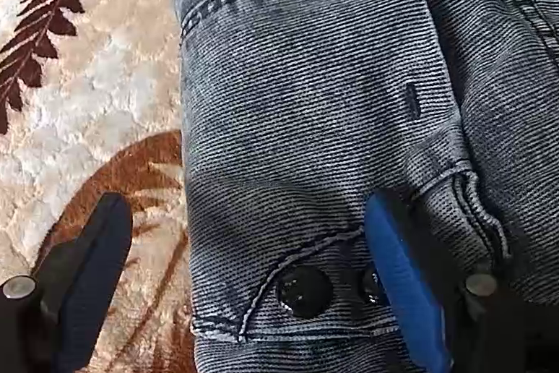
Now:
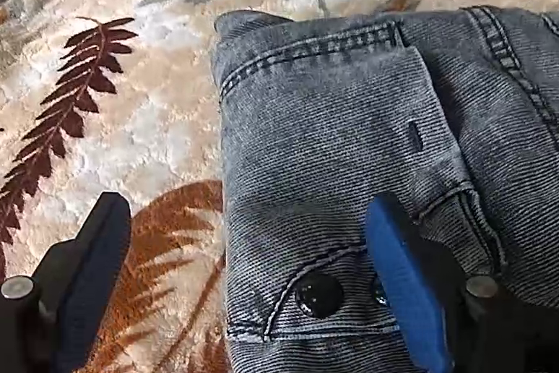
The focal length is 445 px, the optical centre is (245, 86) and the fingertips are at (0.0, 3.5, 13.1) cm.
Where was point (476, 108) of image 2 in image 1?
[482, 57]
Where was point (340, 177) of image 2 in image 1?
[324, 149]
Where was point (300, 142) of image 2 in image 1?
[277, 105]
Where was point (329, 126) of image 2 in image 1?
[312, 86]
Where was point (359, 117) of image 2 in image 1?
[348, 75]
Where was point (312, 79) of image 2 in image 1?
[289, 18]
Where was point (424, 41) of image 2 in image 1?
out of view
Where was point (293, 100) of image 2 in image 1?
[267, 49]
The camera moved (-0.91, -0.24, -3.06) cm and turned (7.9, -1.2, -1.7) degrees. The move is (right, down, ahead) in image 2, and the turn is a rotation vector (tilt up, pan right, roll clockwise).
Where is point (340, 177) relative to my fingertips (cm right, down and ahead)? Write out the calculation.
Match in image 1: (324, 149)
Lens distortion: too large to triangulate
Depth by eye ≈ 14.3 cm
Right of the camera ≈ 3.2 cm
Down from the camera ≈ 3.0 cm
From the fingertips = (right, down, depth) − fingertips = (3.2, 3.0, 14.3) − (0.0, 3.5, 13.1) = (3.2, -0.5, 1.2) cm
Between the fingers? maybe
